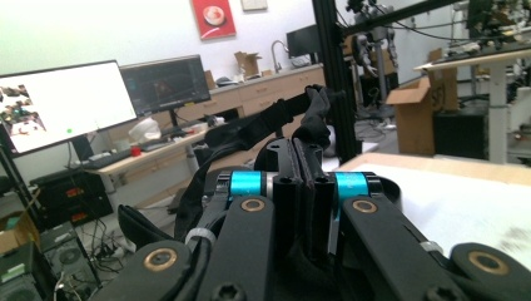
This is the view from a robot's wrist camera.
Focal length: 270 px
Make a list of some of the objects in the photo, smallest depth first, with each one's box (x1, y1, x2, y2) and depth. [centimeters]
black computer tower: [0, 242, 56, 301], 108.3 cm
black computer monitor: [0, 60, 137, 157], 128.6 cm
black computer tower: [40, 222, 100, 300], 132.3 cm
red cup: [130, 147, 142, 157], 134.2 cm
black computer monitor: [120, 55, 210, 117], 171.8 cm
black computer tower: [433, 108, 488, 159], 185.3 cm
brown cardboard box: [0, 212, 40, 253], 194.2 cm
brown cardboard box: [428, 49, 460, 112], 202.3 cm
brown cardboard box: [387, 78, 435, 156], 208.6 cm
black computer tower: [30, 169, 113, 228], 229.3 cm
brown cardboard box: [204, 70, 217, 90], 276.6 cm
red poster: [192, 0, 235, 40], 313.0 cm
brown cardboard box: [234, 51, 262, 77], 330.5 cm
brown cardboard box: [364, 49, 396, 78], 361.1 cm
black computer monitor: [287, 25, 321, 63], 366.9 cm
black computer tower: [359, 73, 400, 107], 372.9 cm

